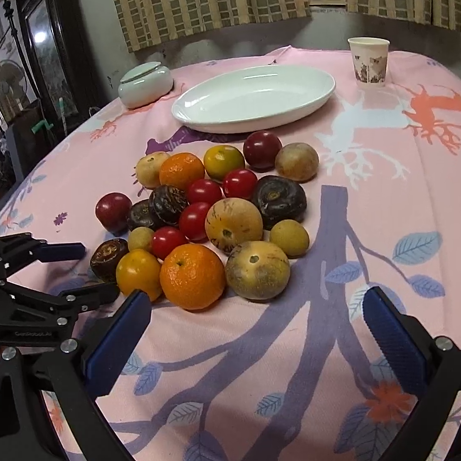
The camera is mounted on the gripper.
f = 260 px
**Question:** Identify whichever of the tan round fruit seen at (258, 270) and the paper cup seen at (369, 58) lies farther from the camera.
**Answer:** the paper cup

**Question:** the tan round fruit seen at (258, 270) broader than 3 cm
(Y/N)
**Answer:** Y

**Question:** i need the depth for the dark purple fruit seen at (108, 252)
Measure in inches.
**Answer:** approx. 7.5 in

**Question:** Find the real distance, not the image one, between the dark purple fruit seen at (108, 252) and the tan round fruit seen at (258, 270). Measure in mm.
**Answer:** approx. 135 mm

